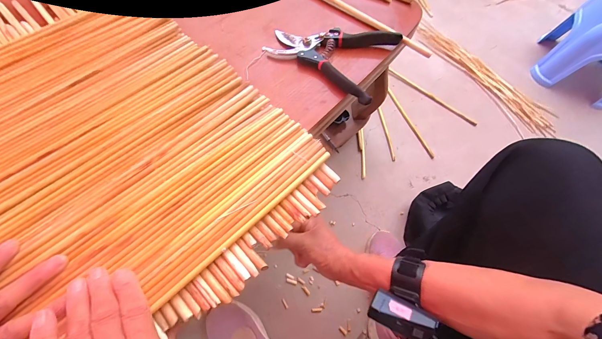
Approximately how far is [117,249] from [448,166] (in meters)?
0.848

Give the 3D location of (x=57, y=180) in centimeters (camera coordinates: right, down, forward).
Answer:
(-27.2, 1.2, 30.3)

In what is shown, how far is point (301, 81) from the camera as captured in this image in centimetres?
40.7

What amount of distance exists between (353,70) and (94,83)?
356 mm

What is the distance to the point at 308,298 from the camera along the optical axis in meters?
0.622

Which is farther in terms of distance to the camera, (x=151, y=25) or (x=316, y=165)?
(x=151, y=25)

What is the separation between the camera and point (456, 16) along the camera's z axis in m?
1.285

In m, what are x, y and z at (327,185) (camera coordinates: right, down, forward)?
(0.032, 0.019, 0.327)

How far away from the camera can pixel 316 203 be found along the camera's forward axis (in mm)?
309

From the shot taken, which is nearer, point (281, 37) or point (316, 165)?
point (316, 165)

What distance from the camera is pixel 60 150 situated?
31.8 cm

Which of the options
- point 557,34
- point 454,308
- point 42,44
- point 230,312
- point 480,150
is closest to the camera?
point 454,308

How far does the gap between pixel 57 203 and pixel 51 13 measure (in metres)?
0.337

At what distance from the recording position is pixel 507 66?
1.185 metres

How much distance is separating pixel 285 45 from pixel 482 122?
0.836 meters

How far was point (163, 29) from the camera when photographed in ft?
1.283

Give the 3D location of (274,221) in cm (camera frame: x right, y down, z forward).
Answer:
(-2.9, 5.7, 30.1)

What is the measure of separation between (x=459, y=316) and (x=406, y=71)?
91.7 centimetres

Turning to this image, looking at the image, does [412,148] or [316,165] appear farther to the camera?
[412,148]

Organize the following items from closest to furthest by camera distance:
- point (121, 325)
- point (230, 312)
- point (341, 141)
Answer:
point (121, 325) → point (230, 312) → point (341, 141)

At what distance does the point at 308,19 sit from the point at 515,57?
1.167m

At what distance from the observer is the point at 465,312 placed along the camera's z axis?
29.5cm

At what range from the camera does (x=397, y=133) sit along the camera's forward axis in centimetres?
84.7
